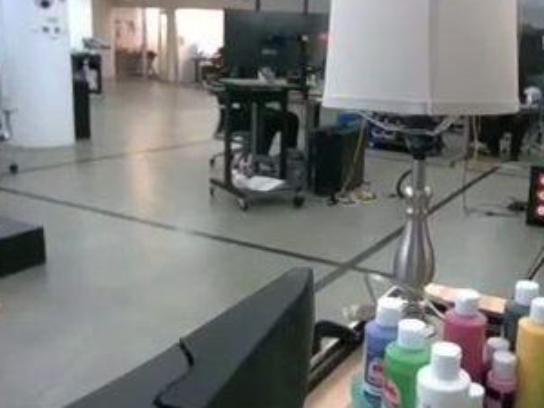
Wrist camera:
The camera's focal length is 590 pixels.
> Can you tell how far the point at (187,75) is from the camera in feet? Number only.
19.4
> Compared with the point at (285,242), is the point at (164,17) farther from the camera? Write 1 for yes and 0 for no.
1
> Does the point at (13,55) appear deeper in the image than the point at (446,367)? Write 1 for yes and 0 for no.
1
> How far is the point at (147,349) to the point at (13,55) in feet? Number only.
10.2
